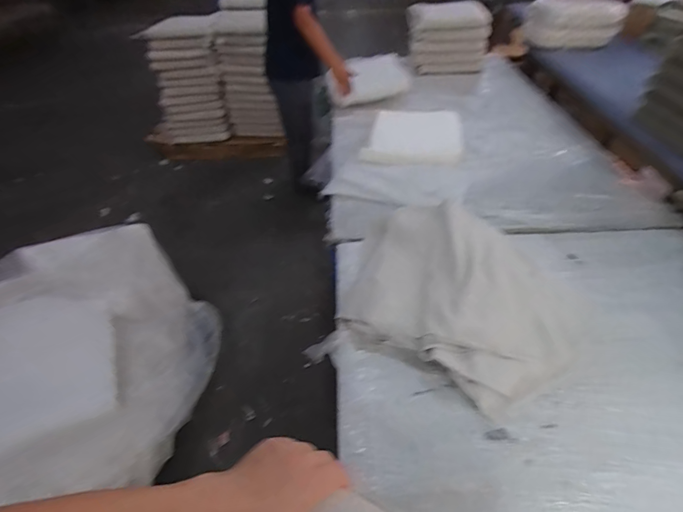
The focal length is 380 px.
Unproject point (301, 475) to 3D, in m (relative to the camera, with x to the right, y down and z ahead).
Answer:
(-0.042, 0.233, 0.401)

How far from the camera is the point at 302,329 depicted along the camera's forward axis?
1.796 meters

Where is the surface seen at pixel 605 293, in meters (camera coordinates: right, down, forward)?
(0.754, 0.106, 1.084)

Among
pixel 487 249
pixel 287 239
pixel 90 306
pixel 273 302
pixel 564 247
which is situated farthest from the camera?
pixel 287 239

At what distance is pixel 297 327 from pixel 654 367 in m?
1.330

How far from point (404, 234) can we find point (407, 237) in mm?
16

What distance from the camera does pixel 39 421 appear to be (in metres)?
1.175

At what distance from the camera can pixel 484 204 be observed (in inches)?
55.29

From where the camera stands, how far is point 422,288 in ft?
3.368

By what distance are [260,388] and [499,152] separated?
4.814 feet

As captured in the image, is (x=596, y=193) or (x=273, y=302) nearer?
(x=596, y=193)

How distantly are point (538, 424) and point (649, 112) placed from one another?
1.403m

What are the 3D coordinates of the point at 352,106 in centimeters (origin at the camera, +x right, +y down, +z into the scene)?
(6.2, -82.4, 208.8)

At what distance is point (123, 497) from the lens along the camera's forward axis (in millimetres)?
365

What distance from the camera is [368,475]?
789 mm

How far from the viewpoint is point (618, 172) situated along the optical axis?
5.223ft

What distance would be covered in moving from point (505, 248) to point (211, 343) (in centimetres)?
120.1

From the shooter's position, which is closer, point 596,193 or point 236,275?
point 596,193

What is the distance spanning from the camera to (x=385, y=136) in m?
1.727

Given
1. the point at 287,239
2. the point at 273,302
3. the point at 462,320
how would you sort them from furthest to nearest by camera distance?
the point at 287,239, the point at 273,302, the point at 462,320

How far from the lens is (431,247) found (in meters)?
1.080

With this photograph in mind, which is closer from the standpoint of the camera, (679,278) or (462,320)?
(462,320)

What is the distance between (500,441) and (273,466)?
23.77 inches
